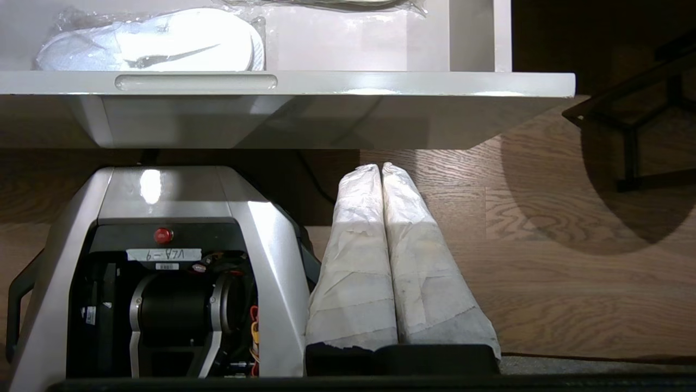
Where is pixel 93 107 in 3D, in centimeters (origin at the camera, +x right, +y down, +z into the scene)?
(-21.5, -7.5, 29.2)

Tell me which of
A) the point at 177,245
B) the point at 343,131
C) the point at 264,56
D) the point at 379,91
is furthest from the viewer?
the point at 177,245

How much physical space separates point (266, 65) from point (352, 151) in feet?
1.329

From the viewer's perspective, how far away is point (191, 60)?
424 millimetres

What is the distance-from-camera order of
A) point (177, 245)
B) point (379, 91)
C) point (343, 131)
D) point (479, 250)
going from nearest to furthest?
1. point (379, 91)
2. point (343, 131)
3. point (177, 245)
4. point (479, 250)

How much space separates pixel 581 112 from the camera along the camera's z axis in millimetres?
818

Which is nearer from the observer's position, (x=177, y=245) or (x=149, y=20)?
(x=149, y=20)

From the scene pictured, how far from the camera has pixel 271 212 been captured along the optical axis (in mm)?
599

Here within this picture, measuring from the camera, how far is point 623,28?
0.848 m

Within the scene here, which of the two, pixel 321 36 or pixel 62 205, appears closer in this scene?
pixel 321 36

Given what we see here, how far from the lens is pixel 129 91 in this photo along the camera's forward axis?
0.848 ft

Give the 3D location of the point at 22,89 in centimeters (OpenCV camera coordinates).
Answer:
(-24.4, -8.0, 26.0)

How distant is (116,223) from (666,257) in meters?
1.186

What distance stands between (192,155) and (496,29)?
0.746 metres

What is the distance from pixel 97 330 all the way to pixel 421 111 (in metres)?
0.683

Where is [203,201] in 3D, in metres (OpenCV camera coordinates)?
(-0.249, 0.008, 0.596)

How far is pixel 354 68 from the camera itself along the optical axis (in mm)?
458

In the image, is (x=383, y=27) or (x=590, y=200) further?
(x=590, y=200)

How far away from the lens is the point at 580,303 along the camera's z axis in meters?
0.821

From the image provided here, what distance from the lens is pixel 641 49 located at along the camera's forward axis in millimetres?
845

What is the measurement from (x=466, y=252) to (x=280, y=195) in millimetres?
459

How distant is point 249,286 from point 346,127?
0.433m

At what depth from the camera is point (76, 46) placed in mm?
429
